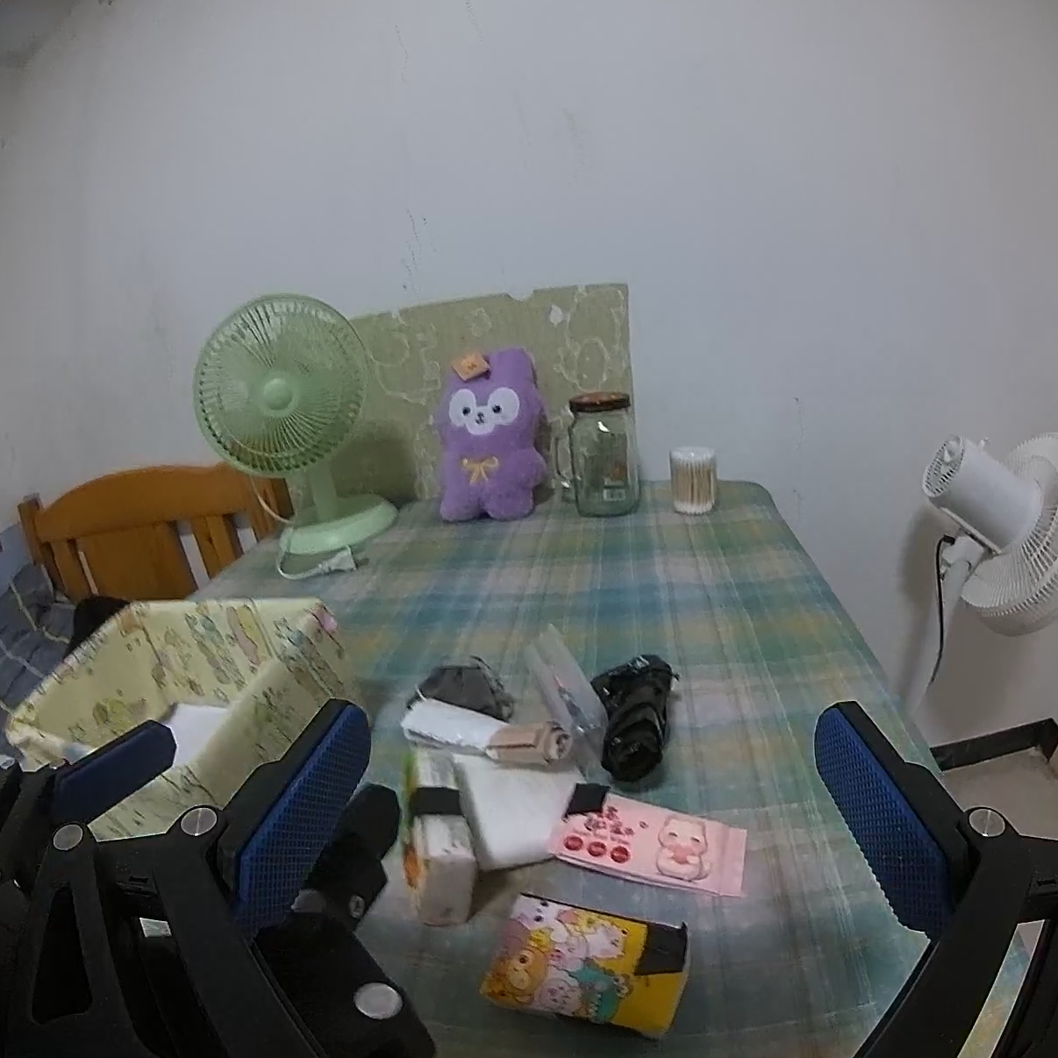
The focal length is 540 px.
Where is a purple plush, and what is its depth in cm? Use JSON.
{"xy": [486, 417], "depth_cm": 64.2}
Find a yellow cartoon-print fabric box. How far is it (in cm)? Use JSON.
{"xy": [145, 682], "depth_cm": 29.8}
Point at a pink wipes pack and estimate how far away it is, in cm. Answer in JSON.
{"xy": [607, 832], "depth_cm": 22.6}
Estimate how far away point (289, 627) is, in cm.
29.6
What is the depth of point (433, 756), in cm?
24.0
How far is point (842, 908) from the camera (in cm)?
18.7
